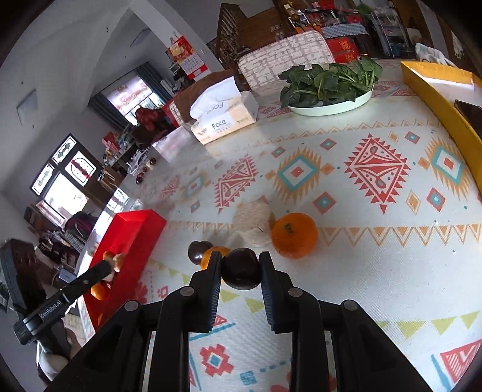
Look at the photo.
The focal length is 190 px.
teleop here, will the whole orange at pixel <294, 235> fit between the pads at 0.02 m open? no
